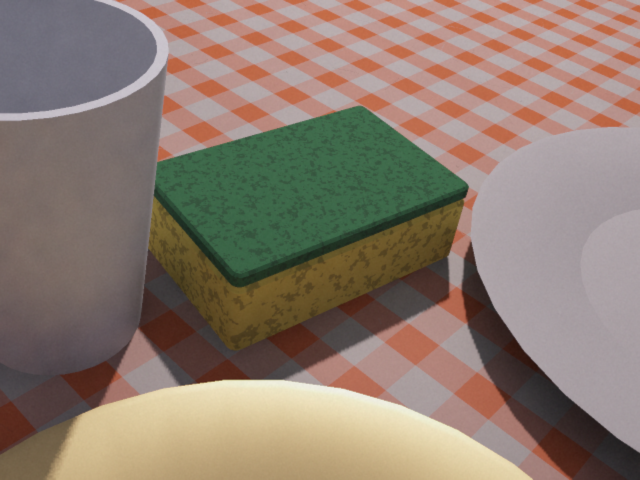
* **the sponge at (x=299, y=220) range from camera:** 25.3 cm
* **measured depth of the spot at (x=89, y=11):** 22.1 cm
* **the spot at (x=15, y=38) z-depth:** 22.4 cm
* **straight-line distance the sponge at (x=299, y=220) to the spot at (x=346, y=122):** 7.0 cm
